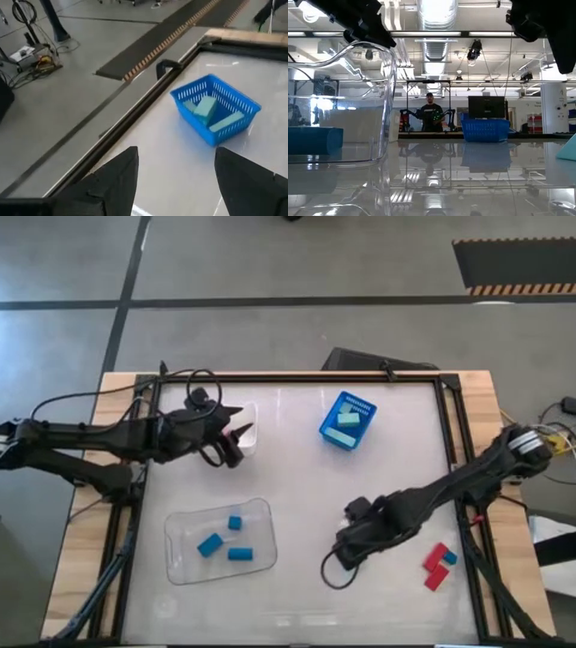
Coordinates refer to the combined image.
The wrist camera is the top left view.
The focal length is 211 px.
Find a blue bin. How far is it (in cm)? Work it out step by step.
Position in the image: (214, 108)
Endpoints: (192, 81), (240, 131)
Size in the image = √((240 - 192)² + (131 - 81)²) = 69 px
True size ≈ 15.4 cm
Depth = focal length × true size / size in the image = 211 × 15.4 / 69 = 47.1 cm
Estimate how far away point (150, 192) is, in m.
0.362
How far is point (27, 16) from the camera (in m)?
2.912
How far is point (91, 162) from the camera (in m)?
0.424
